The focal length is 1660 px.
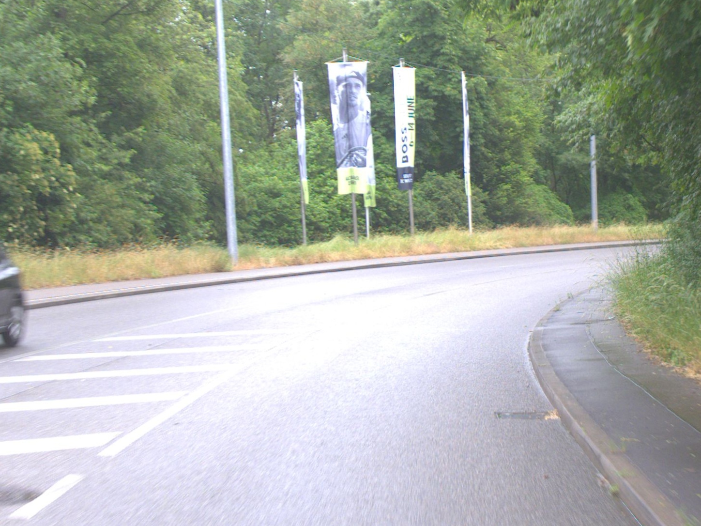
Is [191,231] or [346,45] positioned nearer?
[191,231]

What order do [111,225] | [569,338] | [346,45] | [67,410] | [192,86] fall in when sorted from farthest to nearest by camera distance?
1. [346,45]
2. [192,86]
3. [111,225]
4. [569,338]
5. [67,410]

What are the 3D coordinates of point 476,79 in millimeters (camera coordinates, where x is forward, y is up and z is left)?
(74017, 8115, -5609)

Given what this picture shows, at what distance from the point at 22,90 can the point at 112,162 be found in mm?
4279

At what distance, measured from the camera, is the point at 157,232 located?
5357cm

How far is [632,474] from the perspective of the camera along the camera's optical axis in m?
9.85

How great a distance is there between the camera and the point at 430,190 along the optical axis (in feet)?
253

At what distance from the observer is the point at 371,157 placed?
210ft

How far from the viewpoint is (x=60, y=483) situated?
9.91 meters

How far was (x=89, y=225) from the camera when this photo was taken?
1847 inches

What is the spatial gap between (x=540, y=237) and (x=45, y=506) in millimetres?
68779

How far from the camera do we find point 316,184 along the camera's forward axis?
224 feet

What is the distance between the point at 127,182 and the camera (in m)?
49.4

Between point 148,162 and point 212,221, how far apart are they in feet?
12.4

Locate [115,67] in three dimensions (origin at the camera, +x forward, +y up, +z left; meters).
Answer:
(51.62, 6.04, 7.31)

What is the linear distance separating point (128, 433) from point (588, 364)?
667cm

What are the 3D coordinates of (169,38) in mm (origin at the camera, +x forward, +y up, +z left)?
(54816, 7385, 5999)

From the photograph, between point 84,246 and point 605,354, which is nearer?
point 605,354

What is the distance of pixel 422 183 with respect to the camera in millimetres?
69110

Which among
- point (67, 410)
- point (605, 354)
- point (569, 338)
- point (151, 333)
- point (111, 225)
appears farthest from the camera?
point (111, 225)

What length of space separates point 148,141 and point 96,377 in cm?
4175

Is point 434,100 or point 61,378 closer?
point 61,378

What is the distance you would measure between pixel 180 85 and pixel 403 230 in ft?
65.1
